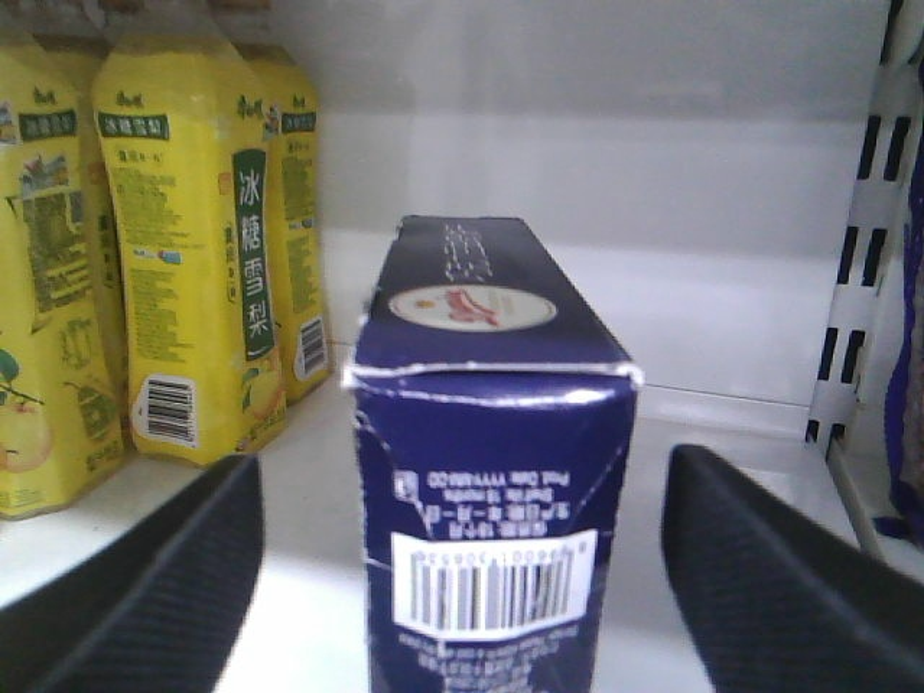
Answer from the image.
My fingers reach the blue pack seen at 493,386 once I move 0.4 cm right, 2.7 cm up and 1.1 cm back.
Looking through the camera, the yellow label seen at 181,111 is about 27.1 cm away.
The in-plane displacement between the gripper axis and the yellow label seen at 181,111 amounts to 10.4 cm left and 5.0 cm up.
